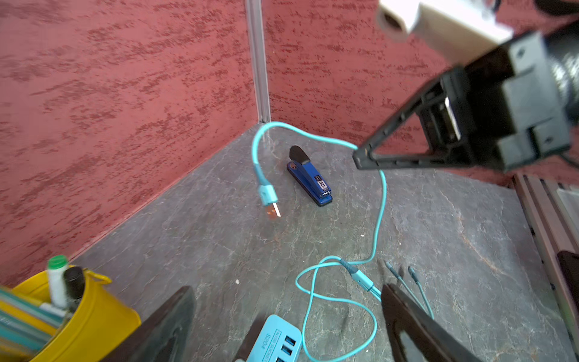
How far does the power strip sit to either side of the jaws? 0.011 m left.
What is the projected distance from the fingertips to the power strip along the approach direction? 0.071 m.
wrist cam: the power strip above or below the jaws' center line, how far 0.185 m down.
